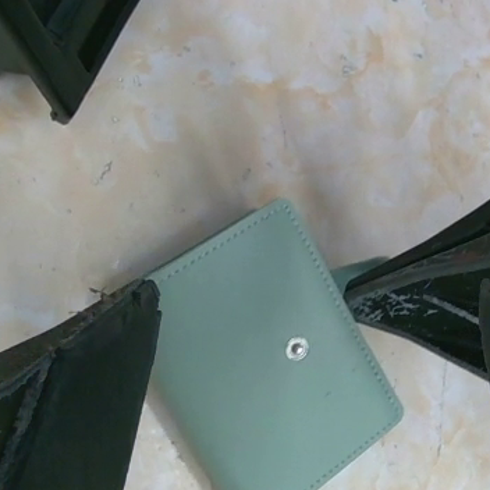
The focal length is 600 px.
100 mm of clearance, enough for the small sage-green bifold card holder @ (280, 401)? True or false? true
